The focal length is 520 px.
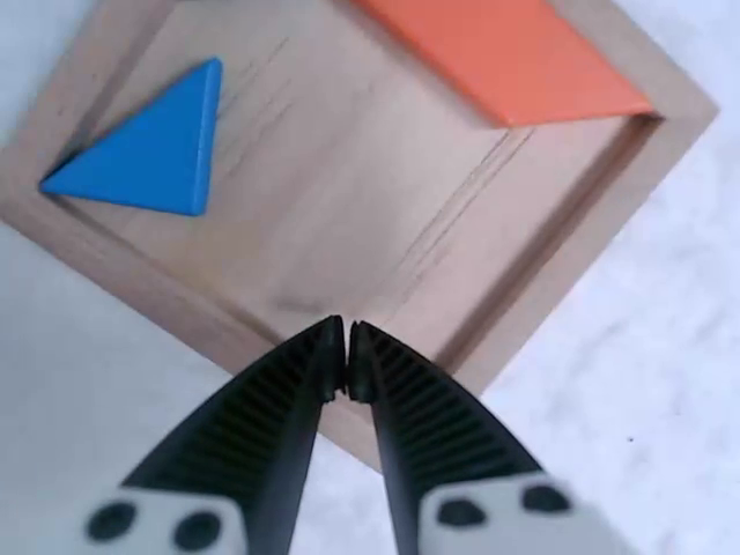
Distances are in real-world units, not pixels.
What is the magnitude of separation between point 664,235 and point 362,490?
101 millimetres

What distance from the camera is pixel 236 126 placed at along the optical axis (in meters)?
0.121

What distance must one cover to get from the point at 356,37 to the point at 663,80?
0.229 feet

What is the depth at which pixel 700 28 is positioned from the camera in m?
0.124

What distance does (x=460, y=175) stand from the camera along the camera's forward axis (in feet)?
0.409

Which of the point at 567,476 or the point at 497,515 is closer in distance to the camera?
the point at 497,515

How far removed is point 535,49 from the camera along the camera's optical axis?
11.5 cm

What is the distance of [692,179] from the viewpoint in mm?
129

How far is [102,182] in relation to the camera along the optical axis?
11.5cm

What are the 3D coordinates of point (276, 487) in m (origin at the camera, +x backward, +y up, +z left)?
(-0.083, -0.033, 0.016)

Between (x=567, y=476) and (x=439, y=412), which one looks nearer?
(x=439, y=412)

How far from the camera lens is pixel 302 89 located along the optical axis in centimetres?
12.0

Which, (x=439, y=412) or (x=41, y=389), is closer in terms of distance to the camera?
(x=439, y=412)

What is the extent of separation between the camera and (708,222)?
13.0 cm

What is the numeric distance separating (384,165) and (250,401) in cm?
6.1

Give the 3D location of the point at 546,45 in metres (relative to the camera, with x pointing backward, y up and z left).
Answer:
(-0.115, 0.051, -0.036)

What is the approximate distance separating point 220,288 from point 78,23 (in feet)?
0.220
